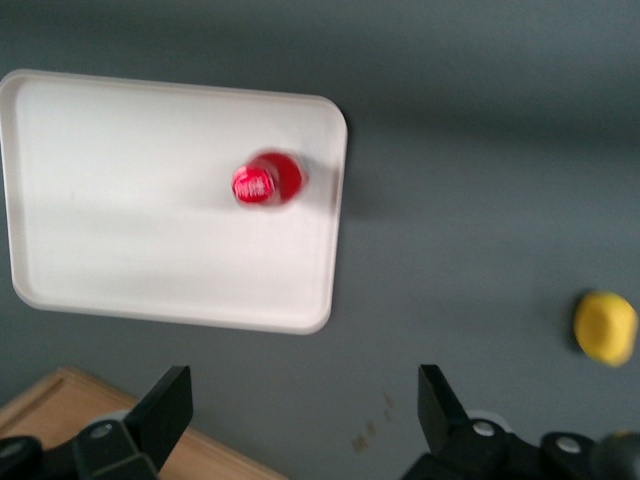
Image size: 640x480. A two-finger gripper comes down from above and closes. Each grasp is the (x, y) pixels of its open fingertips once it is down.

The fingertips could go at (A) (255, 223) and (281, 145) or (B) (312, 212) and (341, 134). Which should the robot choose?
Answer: A

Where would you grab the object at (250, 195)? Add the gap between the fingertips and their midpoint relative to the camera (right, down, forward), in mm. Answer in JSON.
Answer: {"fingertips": [[261, 220], [268, 144]], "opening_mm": 67, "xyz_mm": [-52, -50, 336]}

